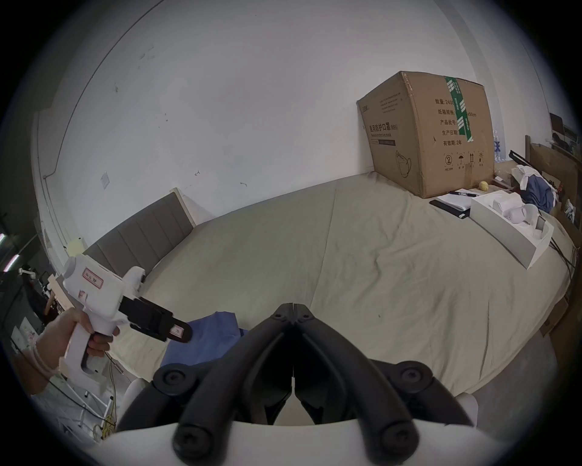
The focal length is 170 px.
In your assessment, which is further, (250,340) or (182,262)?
(182,262)

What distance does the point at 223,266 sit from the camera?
58.4 cm

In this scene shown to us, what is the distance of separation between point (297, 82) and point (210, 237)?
110.8 centimetres

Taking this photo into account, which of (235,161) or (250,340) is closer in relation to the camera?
(250,340)

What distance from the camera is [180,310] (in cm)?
42.8

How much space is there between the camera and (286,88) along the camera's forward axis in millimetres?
849

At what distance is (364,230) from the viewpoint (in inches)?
19.59

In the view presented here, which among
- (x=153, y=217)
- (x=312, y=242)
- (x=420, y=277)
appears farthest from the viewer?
(x=153, y=217)

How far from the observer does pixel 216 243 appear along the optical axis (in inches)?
31.60

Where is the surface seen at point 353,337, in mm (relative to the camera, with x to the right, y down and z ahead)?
(105, 175, 244)

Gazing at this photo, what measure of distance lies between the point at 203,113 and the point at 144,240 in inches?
37.64

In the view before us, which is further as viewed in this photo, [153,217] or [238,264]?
[153,217]

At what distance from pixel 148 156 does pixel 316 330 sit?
1778 mm

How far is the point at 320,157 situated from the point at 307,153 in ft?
0.31

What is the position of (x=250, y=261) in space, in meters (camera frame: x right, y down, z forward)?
(-0.131, 0.092, 0.553)

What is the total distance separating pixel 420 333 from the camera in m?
0.20

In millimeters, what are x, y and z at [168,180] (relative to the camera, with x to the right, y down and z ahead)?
(-1043, -456, 1196)

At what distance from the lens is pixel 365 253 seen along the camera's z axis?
1.352ft

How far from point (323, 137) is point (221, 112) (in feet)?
2.38

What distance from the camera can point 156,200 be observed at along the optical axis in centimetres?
129.1

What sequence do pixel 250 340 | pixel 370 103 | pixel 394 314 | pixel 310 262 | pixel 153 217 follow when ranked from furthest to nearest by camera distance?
pixel 153 217, pixel 370 103, pixel 310 262, pixel 394 314, pixel 250 340

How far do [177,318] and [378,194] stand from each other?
2.915 feet

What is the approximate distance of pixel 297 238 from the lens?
23.16 inches
